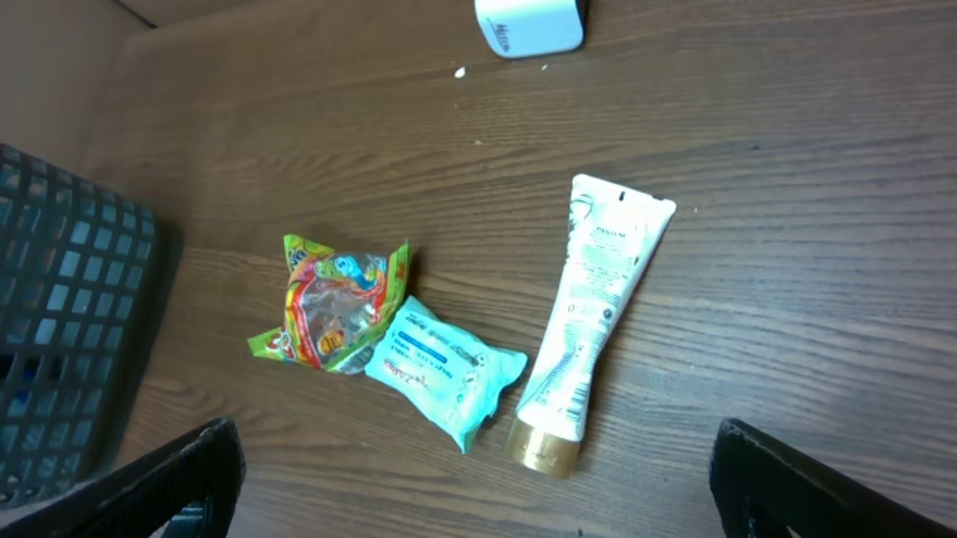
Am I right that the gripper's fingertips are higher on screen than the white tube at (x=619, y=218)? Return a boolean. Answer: False.
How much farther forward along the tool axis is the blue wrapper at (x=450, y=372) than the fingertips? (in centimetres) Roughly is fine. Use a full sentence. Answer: The forward offset of the blue wrapper at (x=450, y=372) from the gripper's fingertips along the tool axis is 23 centimetres.
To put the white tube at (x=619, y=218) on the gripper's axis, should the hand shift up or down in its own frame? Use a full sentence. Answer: In the end effector's frame, pointing straight at the white tube at (x=619, y=218) requires the gripper to move down.
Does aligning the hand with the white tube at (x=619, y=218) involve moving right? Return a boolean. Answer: True
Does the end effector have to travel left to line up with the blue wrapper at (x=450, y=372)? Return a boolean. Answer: True
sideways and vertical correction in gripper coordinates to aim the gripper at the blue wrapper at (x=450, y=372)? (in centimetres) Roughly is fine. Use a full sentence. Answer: To line the gripper up with the blue wrapper at (x=450, y=372) in its own frame, it should move 2 centimetres to the left and 16 centimetres down.
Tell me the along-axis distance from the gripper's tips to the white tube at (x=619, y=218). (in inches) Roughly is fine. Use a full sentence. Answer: The approach depth from the fingertips to the white tube at (x=619, y=218) is about 10 inches.
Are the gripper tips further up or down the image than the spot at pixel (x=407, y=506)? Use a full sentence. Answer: The gripper tips are further up in the image.
